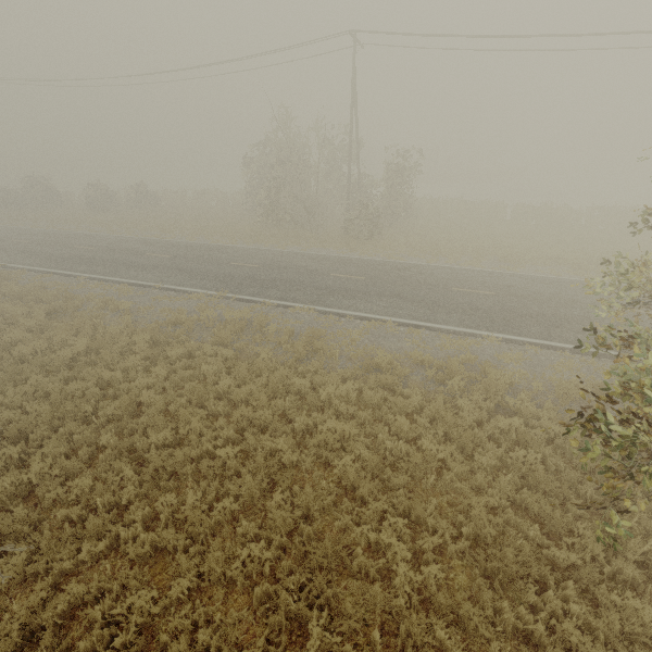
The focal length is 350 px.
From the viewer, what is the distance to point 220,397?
32.8ft

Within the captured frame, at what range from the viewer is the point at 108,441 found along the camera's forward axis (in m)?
8.30

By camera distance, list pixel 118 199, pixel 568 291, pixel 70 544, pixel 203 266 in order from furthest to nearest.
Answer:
pixel 118 199, pixel 203 266, pixel 568 291, pixel 70 544

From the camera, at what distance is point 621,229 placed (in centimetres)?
2553

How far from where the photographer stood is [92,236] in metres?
25.2

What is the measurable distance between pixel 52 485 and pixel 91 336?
7.09 m

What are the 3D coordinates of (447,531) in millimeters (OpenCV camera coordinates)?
(2193, 3722, 6306)

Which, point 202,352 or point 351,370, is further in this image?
point 202,352

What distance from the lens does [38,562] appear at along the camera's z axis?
5899 mm

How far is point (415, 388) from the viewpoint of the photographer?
9628 mm

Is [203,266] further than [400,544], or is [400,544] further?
[203,266]

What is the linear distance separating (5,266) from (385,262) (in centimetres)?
2142

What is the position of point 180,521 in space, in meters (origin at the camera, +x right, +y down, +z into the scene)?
(-2.82, 3.79, 6.80)

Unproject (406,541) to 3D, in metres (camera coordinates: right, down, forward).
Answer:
(1.44, 3.84, 6.22)

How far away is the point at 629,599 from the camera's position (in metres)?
5.13

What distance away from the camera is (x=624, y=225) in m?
26.3

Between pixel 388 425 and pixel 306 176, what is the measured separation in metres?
20.0

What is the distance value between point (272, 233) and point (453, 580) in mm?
22953

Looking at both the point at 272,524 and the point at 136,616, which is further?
the point at 272,524

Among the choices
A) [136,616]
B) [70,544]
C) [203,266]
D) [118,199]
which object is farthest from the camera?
[118,199]
